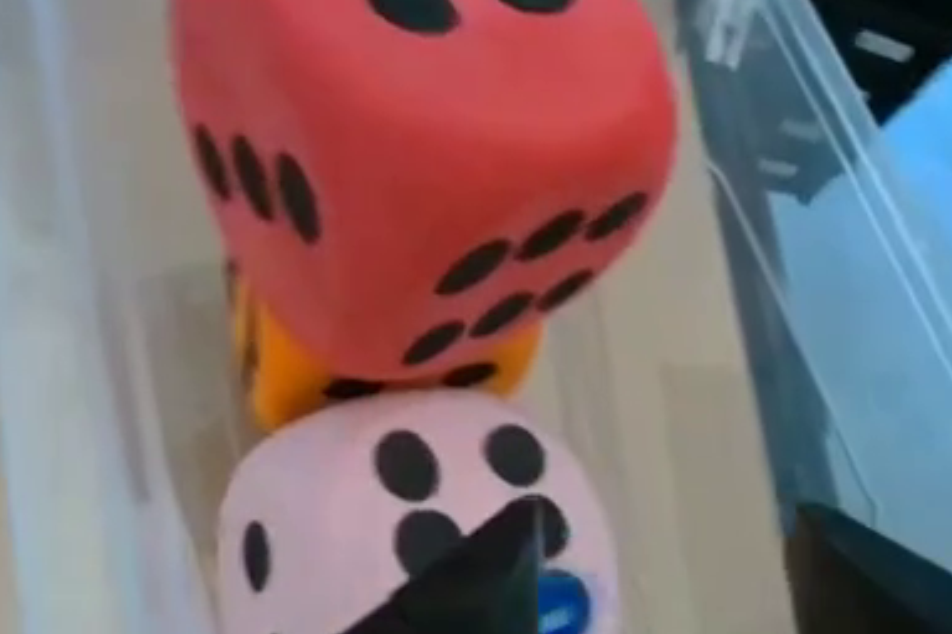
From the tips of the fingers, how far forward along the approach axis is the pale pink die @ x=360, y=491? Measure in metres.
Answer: The pale pink die @ x=360, y=491 is 0.062 m ahead.
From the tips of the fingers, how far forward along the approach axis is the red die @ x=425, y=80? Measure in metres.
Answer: The red die @ x=425, y=80 is 0.048 m ahead.
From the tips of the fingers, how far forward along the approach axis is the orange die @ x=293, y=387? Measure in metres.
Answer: The orange die @ x=293, y=387 is 0.101 m ahead.
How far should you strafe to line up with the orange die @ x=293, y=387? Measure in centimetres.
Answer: Best guess: 8.7 cm to the left.
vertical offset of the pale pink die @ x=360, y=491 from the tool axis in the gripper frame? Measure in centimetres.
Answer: You'd move 2.4 cm down.
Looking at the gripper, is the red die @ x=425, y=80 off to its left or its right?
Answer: I'd say left.
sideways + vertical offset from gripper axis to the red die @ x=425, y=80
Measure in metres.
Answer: Go 0.037 m to the left and 0.060 m up.
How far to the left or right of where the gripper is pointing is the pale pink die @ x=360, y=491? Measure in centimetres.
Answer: It's 6.0 cm to the left.
